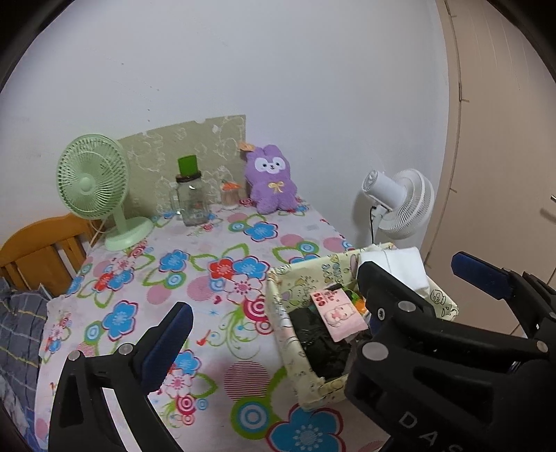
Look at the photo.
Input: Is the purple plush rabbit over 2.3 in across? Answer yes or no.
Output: yes
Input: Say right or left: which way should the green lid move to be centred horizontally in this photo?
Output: right
